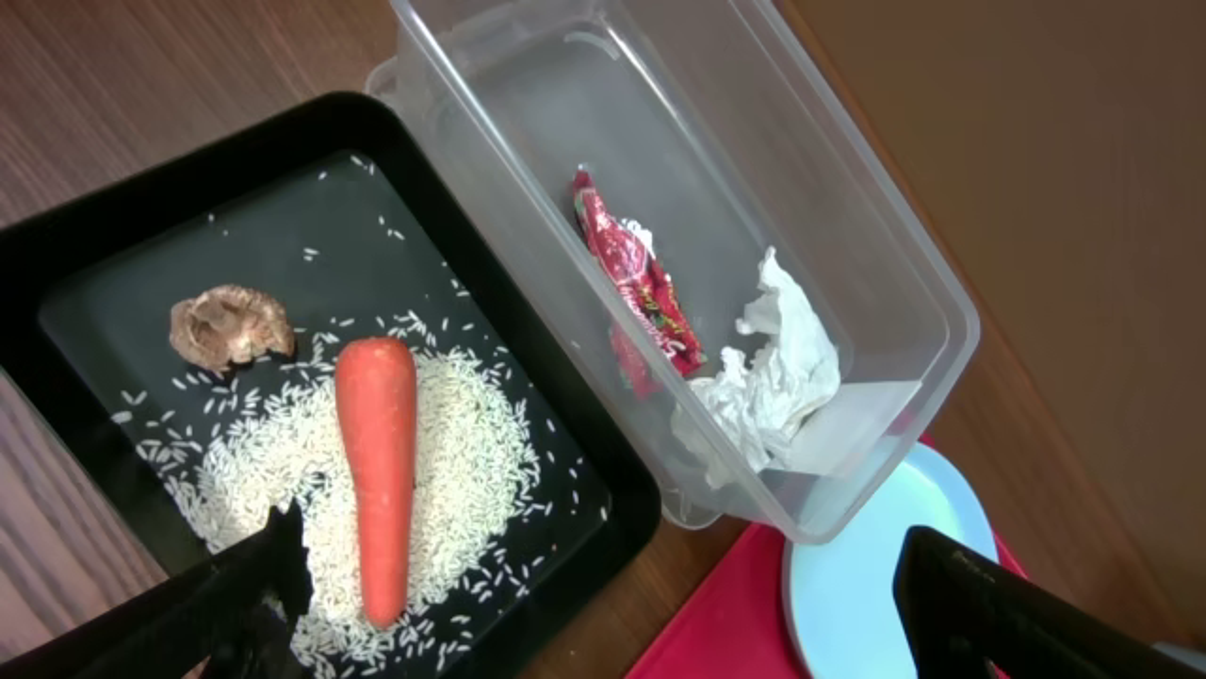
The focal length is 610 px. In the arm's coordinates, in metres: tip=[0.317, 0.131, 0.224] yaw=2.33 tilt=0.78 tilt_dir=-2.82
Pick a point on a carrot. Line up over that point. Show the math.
Carrot: at (374, 368)
Going straight down, the gripper lands at: (418, 505)
Offset right in the image ≈ -0.028 m
Offset up in the image ≈ 0.061 m
Image right, in the arm's axes = (cos(yaw), sin(yaw)) = (cos(2.33), sin(2.33)) = (-0.688, 0.725)
Image up, in the arm's axes = (-sin(yaw), cos(yaw)) = (-0.725, -0.688)
Move = offset right × image right + offset up × image up = -0.028 × (-0.688, 0.725) + 0.061 × (-0.725, -0.688) = (-0.025, -0.062) m
Target = tip + move = (0.317, 0.131) + (-0.025, -0.062) = (0.292, 0.069) m
Distance to move = √((-0.025)² + (-0.062)²) = 0.067 m
Lined up before the move (within 0.02 m)? 0.067 ≥ 0.02, so no
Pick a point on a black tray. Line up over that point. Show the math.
Black tray: at (127, 251)
Going straight down, the gripper lands at: (418, 505)
Offset right in the image ≈ -0.138 m
Offset up in the image ≈ 0.112 m
Image right, in the arm's axes = (cos(yaw), sin(yaw)) = (cos(2.33), sin(2.33)) = (-0.688, 0.725)
Image up, in the arm's axes = (-sin(yaw), cos(yaw)) = (-0.725, -0.688)
Move = offset right × image right + offset up × image up = -0.138 × (-0.688, 0.725) + 0.112 × (-0.725, -0.688) = (0.014, -0.177) m
Target = tip + move = (0.317, 0.131) + (0.014, -0.177) = (0.331, -0.046) m
Distance to move = √(0.014² + (-0.177)²) = 0.178 m
Lined up before the move (within 0.02 m)? 0.178 ≥ 0.02, so no
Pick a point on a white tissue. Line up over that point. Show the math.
White tissue: at (760, 397)
Going straight down, the gripper lands at: (418, 505)
Offset right in the image ≈ 0.170 m
Offset up in the image ≈ 0.059 m
Image right, in the arm's axes = (cos(yaw), sin(yaw)) = (cos(2.33), sin(2.33)) = (-0.688, 0.725)
Image up, in the arm's axes = (-sin(yaw), cos(yaw)) = (-0.725, -0.688)
Move = offset right × image right + offset up × image up = 0.170 × (-0.688, 0.725) + 0.059 × (-0.725, -0.688) = (-0.160, 0.083) m
Target = tip + move = (0.317, 0.131) + (-0.160, 0.083) = (0.157, 0.214) m
Distance to move = √((-0.160)² + 0.083²) = 0.180 m
Lined up before the move (within 0.02 m)? 0.180 ≥ 0.02, so no
